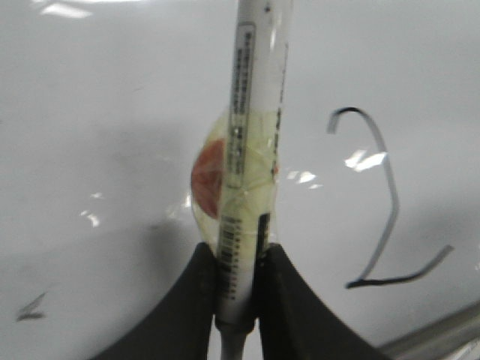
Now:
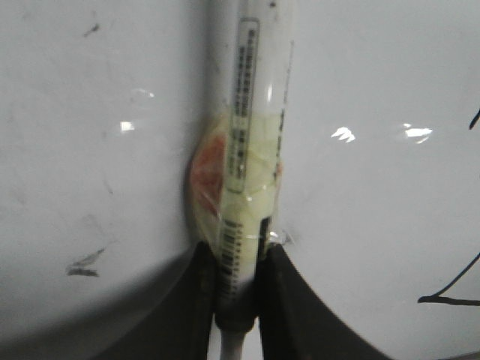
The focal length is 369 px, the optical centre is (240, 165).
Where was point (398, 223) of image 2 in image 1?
[306, 221]
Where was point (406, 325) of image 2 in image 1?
[344, 313]
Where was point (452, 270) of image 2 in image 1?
[367, 253]
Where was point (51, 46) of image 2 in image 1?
out of view
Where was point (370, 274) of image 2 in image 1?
hidden
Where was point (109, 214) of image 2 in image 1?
[47, 259]
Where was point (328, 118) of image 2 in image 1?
hidden
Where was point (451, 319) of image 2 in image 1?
[383, 300]
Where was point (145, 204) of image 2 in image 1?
[77, 244]
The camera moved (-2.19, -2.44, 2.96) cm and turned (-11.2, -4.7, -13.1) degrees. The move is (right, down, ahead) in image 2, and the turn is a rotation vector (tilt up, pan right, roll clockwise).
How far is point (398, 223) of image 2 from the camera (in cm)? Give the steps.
Same point in image 1: (306, 221)
Lens distortion: small
Corrected for the turn = (306, 221) rotated by (11.2, 4.7, 13.1) degrees = (330, 166)
Shift in x = 330 - 398 = -68 px
Pixels from centre = 330 - 240 = 90 px
Depth = (focal length × move right - pixels from centre × move ahead) / shift = (369 × (-2.19) - 90 × 2.96) / (-68) = (-808.11 - 266.4) / (-68) = -1074.51 / (-68) = 15.8 cm
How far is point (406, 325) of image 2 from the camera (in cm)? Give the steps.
Same point in image 1: (344, 313)
Lens distortion: small
Corrected for the turn = (344, 313) rotated by (11.2, 4.7, 13.1) degrees = (342, 259)
Shift in y = 259 - 325 = -66 px
Pixels from centre = 259 - 165 = 94 px
Depth = (focal length × move down - pixels from centre × move ahead) / shift = (369 × (-2.44) - 94 × 2.96) / (-66) = (-900.36 - 278.24) / (-66) = -1178.6 / (-66) = 17.9 cm
